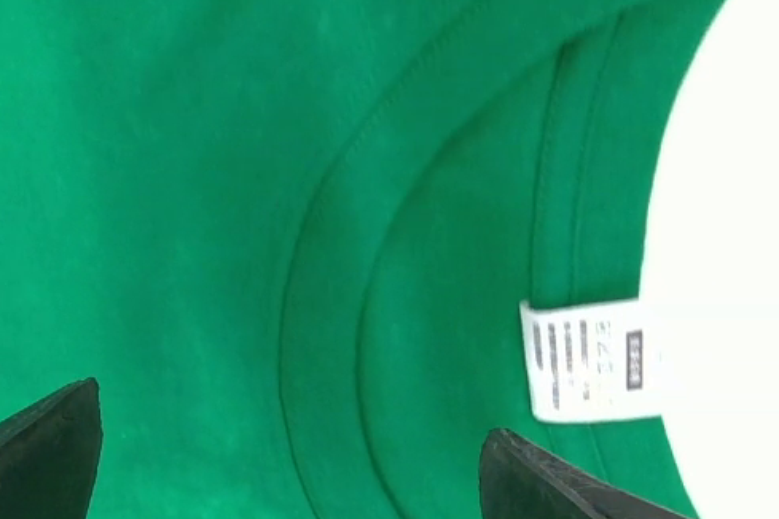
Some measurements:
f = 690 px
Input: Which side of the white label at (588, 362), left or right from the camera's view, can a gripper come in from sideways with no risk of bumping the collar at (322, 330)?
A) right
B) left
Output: A) right
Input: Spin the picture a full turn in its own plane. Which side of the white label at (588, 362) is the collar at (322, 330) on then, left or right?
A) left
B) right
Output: A) left
